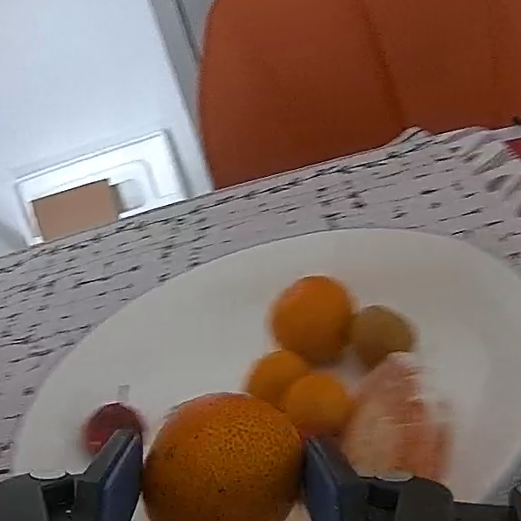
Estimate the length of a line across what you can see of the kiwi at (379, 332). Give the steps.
True size ≈ 2.5 cm
Edges: (351, 346), (407, 320)
Size in the image = √((407 − 351)² + (346 − 320)²) = 62 px
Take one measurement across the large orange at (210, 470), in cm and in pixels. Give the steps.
True size ≈ 3.0 cm
Edges: (154, 442), (290, 510)
Size in the image = √((290 − 154)² + (510 − 442)²) = 152 px
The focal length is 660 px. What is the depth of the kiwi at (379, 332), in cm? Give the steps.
Distance from the camera = focal length × true size / size in the image = 660 × 2.5 / 62 = 26.6 cm
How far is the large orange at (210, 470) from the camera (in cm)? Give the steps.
Distance from the camera = focal length × true size / size in the image = 660 × 3.0 / 152 = 13.0 cm
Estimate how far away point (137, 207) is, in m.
1.787
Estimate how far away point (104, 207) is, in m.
1.755
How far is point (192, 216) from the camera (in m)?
0.495
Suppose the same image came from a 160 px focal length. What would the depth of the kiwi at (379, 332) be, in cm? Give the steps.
Distance from the camera = focal length × true size / size in the image = 160 × 2.5 / 62 = 6.5 cm
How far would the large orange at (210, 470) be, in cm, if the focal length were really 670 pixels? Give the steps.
Distance from the camera = focal length × true size / size in the image = 670 × 3.0 / 152 = 13.2 cm
